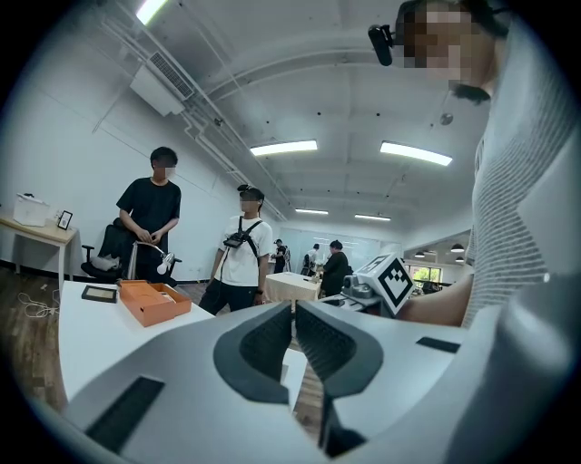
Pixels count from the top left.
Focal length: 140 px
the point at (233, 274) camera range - 0.99 m
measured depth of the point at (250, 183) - 3.42 m
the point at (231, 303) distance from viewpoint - 0.98 m
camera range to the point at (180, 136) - 1.93 m
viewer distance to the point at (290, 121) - 2.35 m
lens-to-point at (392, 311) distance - 0.14 m
